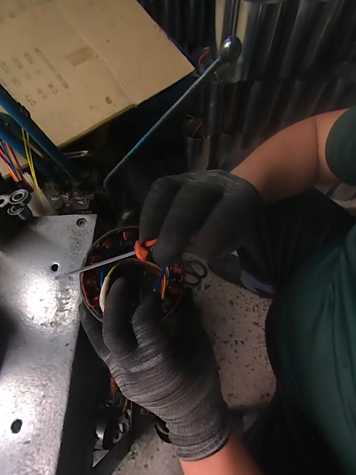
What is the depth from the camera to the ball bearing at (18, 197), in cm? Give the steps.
Edges: (9, 197), (30, 197)
Actual span across the line of sight ≈ 4.1 cm
Span in the image = 30 - 9 = 21 px
Focal length ≈ 230 px
Distance = focal length · actual span / span in the image = 230 · 4.1 / 21 = 44.9 cm
